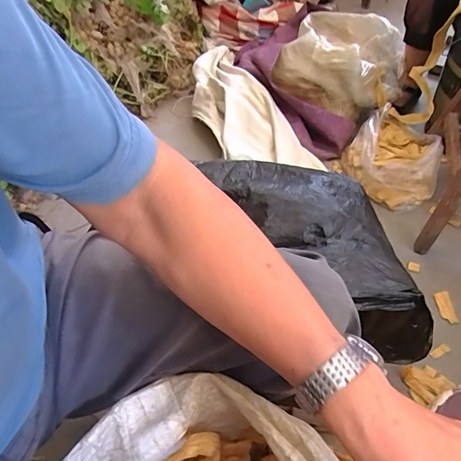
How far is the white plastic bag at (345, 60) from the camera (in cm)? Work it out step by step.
Edge pixels: (273, 67), (402, 66)
Actual size ≈ 38.7 cm
Size in pixels = √((402 − 273)² + (67 − 66)²) = 129 px
Focal length ≈ 420 px
Depth = focal length × actual size ÷ size in pixels = 420 × 38.7 ÷ 129 = 126.0 cm
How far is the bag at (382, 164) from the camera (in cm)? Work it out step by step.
Edge pixels: (353, 138), (434, 190)
Actual size ≈ 26.1 cm
Size in pixels = √((434 − 353)² + (190 − 138)²) = 96 px
Depth = focal length × actual size ÷ size in pixels = 420 × 26.1 ÷ 96 = 114.2 cm
